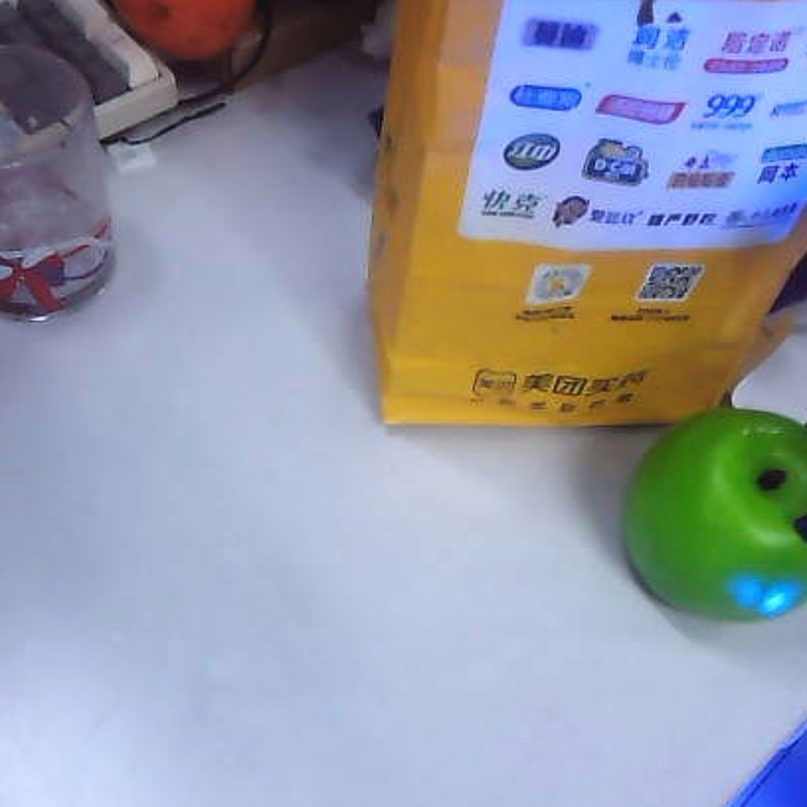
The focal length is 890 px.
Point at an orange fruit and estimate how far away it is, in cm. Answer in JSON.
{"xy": [186, 24], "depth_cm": 45.7}
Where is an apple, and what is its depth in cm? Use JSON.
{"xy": [726, 479], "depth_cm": 31.6}
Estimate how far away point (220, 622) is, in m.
0.34
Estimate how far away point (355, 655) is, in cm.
34.0
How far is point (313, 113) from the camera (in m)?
0.51
